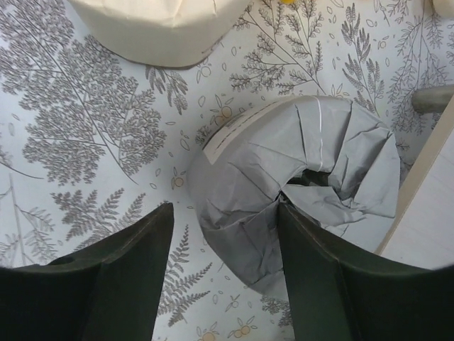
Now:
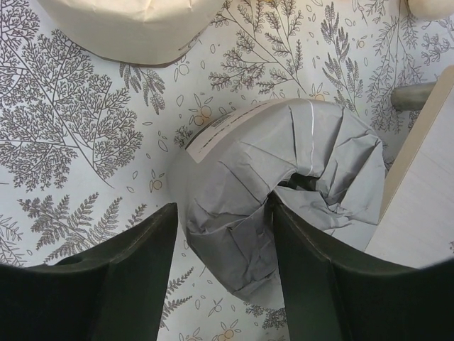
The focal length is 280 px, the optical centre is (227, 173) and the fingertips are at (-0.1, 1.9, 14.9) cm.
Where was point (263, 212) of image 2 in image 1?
[275, 208]
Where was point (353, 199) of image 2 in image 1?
[367, 193]
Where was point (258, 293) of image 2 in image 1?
[274, 286]
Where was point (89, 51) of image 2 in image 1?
[118, 55]
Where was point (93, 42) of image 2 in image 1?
[123, 46]
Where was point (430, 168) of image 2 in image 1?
[452, 171]
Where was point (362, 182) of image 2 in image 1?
[376, 175]
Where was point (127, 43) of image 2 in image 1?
[154, 47]
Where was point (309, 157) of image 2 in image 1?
[318, 153]
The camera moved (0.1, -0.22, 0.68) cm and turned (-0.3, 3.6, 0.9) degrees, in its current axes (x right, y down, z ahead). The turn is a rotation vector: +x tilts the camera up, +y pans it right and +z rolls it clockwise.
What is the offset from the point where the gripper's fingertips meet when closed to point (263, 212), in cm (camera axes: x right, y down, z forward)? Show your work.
In image 1: (275, 208)
Lens distortion: small
With the camera's turn undone = (275, 208) rotated by (0.3, -3.6, -0.9) degrees = (258, 206)
Shift in y = 206 - 212 = -6 px, too small to triangulate
Estimated depth ≈ 13.2 cm
Right of the camera = (x - centre x) · depth / focal length = (263 - 227) · 13.2 / 280 = 1.7 cm
Down from the camera = (y - centre y) · depth / focal length = (212 - 173) · 13.2 / 280 = 1.8 cm
From the fingertips = (right, down, depth) - fingertips = (1.7, 1.8, 13.2) - (-0.1, 1.9, 14.9) = (1.8, -0.1, -1.7) cm
Would the fingertips close on that exact spot? maybe
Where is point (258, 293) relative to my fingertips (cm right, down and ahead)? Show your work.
In image 1: (274, 286)
Lens distortion: small
With the camera's turn undone = (274, 286) rotated by (0.3, -3.6, -0.9) degrees = (258, 283)
Shift in y = 283 - 293 = -10 px
Pixels from centre = 283 - 173 = 110 px
Depth = (focal length · move down - pixels from centre · move ahead) / shift = (280 · (-0.22) - 110 · 0.68) / (-10) = (-61.6 - 74.8) / (-10) = -136.4 / (-10) = 13.6 cm
Right of the camera = (x - centre x) · depth / focal length = (258 - 227) · 13.6 / 280 = 1.5 cm
Down from the camera = (y - centre y) · depth / focal length = (293 - 173) · 13.6 / 280 = 5.8 cm
From the fingertips = (right, down, depth) - fingertips = (1.5, 5.8, 13.6) - (-0.1, 1.9, 14.9) = (1.6, 3.9, -1.3) cm
Would the fingertips close on that exact spot? maybe
